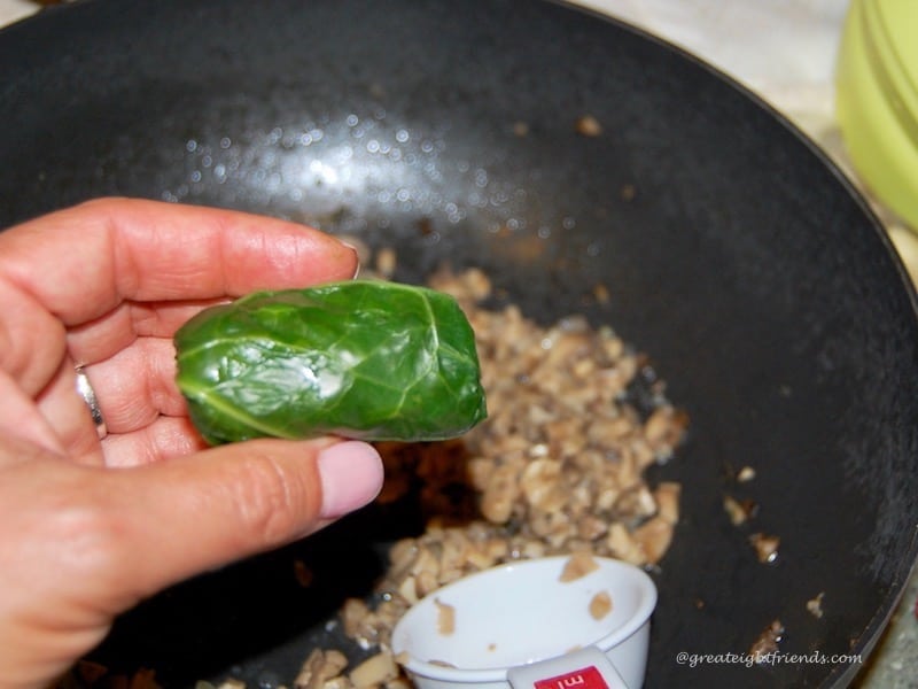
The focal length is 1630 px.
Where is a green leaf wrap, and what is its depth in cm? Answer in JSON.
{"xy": [332, 365], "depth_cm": 33.9}
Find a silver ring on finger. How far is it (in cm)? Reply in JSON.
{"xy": [91, 402], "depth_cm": 39.4}
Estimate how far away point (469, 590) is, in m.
0.408
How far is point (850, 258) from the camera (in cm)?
41.5
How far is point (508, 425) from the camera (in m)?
0.466
